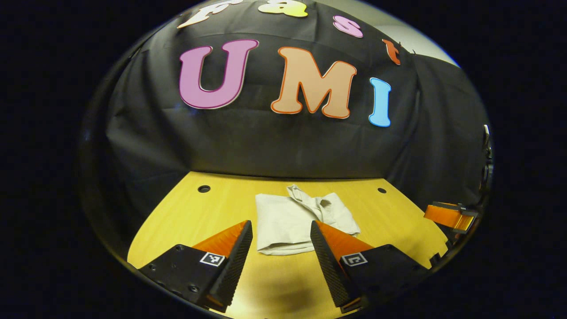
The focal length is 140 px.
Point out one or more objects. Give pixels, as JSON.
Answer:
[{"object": "trousers", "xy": [297, 219]}, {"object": "table", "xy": [389, 212]}]

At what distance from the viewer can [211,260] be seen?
0.178 ft
